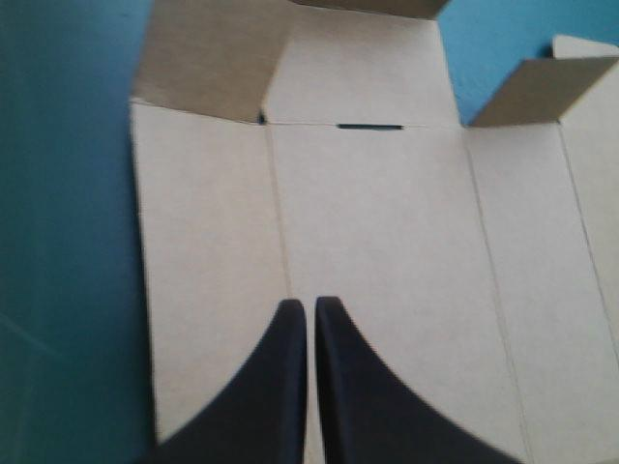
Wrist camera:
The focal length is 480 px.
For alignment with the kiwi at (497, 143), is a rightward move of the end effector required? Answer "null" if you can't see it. null
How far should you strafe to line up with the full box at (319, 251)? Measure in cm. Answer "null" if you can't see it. null
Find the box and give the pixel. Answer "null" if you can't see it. (387, 242)
